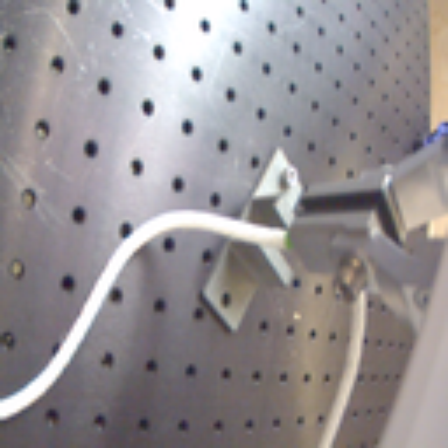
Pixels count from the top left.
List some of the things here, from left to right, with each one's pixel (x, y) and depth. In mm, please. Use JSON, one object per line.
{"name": "white cable", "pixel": [169, 222], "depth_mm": 174}
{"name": "silver metal bracket", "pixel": [239, 271], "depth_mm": 212}

